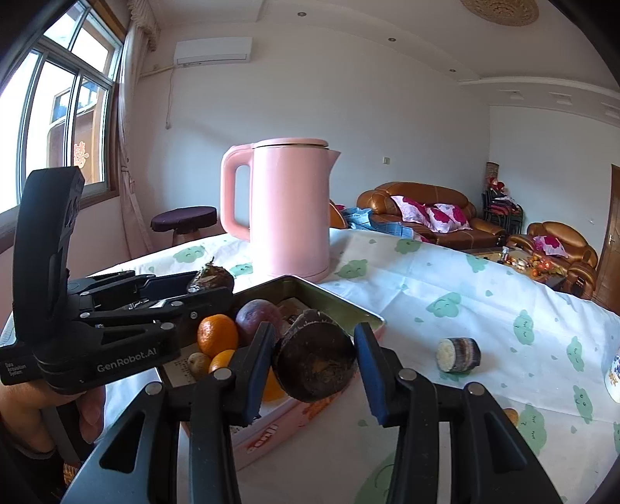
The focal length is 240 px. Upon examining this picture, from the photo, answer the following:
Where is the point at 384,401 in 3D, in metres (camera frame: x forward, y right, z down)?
(0.066, 0.023, 0.044)

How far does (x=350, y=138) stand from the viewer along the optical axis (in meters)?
2.43

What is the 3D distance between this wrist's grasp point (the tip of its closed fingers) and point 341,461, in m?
0.11

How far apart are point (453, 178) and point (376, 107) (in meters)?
1.71

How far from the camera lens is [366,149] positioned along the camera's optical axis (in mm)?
2534

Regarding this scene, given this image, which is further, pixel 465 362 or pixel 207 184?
pixel 207 184

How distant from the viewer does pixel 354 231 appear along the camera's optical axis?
0.48m

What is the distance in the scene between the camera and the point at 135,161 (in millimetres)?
1720

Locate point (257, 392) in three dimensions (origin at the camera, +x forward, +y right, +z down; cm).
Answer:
(7.7, -2.0, 4.6)

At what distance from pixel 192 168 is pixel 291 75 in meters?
1.45

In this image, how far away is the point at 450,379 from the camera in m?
0.20

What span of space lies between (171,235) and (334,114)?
2164mm

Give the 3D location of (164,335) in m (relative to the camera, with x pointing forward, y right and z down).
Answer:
(0.095, -0.071, 0.033)

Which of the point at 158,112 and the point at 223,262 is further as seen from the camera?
the point at 158,112

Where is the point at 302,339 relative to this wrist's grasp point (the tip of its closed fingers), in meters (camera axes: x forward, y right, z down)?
(-0.025, -0.006, -0.004)

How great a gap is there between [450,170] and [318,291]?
3799mm

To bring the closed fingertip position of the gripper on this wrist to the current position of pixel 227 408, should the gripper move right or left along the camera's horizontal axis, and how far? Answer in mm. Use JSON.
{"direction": "left", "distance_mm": 28}

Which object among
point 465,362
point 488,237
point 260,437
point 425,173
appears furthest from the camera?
point 425,173

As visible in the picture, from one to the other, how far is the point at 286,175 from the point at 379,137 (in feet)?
9.12

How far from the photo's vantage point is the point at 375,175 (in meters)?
2.70

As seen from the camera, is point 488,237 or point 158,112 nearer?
point 158,112

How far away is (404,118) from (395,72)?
691mm

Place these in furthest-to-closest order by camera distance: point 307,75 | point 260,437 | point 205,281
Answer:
1. point 307,75
2. point 205,281
3. point 260,437

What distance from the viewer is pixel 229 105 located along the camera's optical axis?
1881mm

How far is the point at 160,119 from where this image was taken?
5.464 ft

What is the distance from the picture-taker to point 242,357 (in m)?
0.09

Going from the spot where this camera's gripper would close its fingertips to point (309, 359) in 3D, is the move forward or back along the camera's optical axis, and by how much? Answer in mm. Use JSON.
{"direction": "back", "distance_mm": 27}
